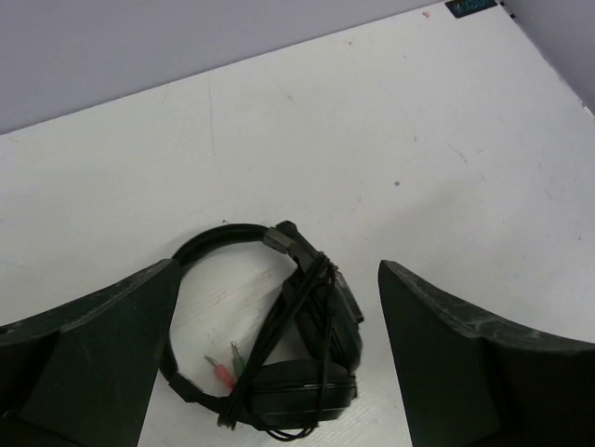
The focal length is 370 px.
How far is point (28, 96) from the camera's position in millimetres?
316

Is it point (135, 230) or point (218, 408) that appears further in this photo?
point (135, 230)

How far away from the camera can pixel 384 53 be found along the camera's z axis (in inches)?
19.49

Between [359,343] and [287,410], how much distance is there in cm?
7.7

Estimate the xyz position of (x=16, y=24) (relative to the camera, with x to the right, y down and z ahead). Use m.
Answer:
(-0.198, -0.146, 0.261)

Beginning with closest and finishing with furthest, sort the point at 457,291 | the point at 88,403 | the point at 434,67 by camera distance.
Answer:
the point at 88,403
the point at 457,291
the point at 434,67

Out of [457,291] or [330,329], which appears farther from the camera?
[457,291]

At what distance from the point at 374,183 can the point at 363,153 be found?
1.59 inches

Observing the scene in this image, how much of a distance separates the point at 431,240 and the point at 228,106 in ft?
0.904

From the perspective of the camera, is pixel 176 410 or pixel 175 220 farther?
pixel 175 220

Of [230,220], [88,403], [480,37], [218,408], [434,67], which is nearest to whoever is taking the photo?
[88,403]

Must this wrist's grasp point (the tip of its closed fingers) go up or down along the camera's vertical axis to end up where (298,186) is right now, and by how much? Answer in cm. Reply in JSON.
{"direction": "up", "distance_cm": 6.0}

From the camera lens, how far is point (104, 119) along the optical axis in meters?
0.365

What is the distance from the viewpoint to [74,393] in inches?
3.19

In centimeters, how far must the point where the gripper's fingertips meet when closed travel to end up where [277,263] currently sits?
21.4

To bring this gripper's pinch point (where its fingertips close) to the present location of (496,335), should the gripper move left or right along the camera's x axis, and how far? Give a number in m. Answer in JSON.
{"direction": "right", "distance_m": 0.046}

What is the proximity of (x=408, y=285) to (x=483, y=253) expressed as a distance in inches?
14.74

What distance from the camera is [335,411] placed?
27.3cm

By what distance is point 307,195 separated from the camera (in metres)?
0.395

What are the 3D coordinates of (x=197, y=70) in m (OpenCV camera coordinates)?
(-0.104, -0.176, 0.408)

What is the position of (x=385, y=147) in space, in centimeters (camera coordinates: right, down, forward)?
(11.5, -9.6, 44.3)

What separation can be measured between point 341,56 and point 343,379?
1.286 ft

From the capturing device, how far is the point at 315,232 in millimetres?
384

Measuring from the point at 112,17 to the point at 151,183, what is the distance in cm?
14.3

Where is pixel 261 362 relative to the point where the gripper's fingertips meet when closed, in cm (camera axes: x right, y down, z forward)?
(-1.6, 8.4, 12.2)

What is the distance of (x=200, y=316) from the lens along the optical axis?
329 millimetres

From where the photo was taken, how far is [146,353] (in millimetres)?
118
